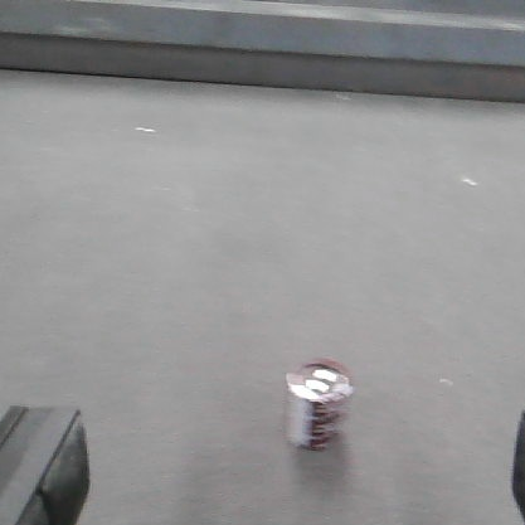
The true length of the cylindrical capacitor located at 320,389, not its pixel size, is 49 mm.
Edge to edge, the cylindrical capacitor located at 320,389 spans 32 mm.
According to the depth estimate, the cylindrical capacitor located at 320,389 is 336 mm from the camera.
